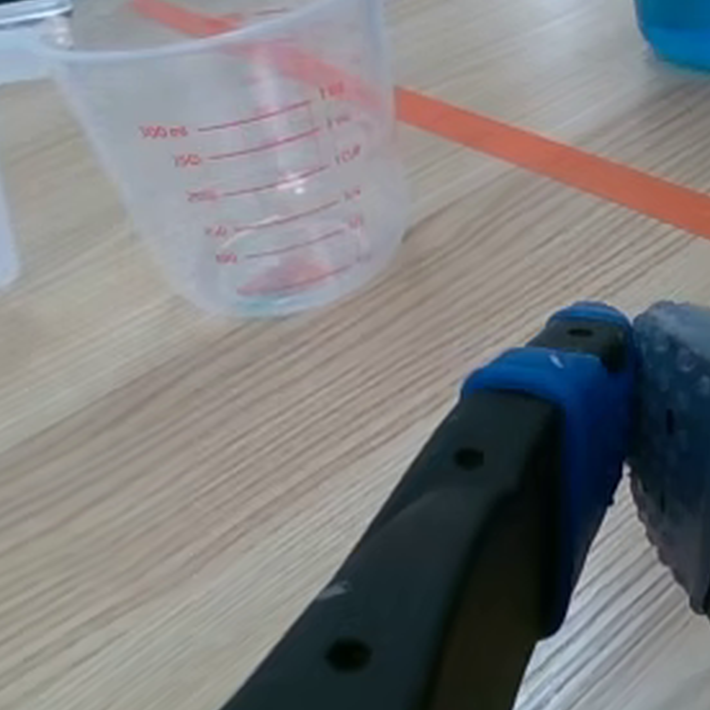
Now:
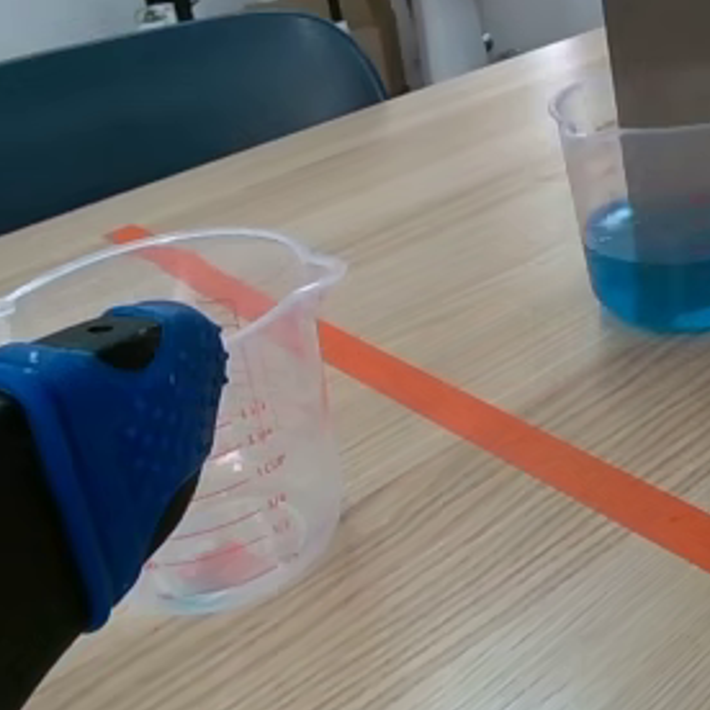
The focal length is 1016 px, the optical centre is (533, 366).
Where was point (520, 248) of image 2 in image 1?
[557, 3]
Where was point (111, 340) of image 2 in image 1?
on the gripper
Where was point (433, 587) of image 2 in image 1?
[505, 288]
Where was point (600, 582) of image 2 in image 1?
[672, 278]
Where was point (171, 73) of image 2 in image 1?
out of view
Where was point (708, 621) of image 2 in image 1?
out of view
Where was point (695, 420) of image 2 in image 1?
out of view
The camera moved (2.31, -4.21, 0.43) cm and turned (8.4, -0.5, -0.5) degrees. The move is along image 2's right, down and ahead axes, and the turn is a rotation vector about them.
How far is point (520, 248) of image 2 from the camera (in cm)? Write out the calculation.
Match in image 1: (557, 3)
Lens distortion: small
With the camera's turn undone = (557, 3) rotated by (-8.4, 0.5, 0.5) degrees = (567, 164)
Shift in y = 164 − 248 = -84 px
Pixels from centre = 164 − 366 = -202 px
Depth = (focal length × move down − pixels from centre × move ahead) ÷ shift = (1016 × (-4.21) − (-202) × 0.43) ÷ (-84) = (-4277.36 − (-86.86)) ÷ (-84) = -4190.5 ÷ (-84) = 49.9 cm
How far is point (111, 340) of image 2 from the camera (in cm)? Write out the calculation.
Match in image 1: it moves with the camera, so can't triangulate
Estimated depth ≈ 9.1 cm
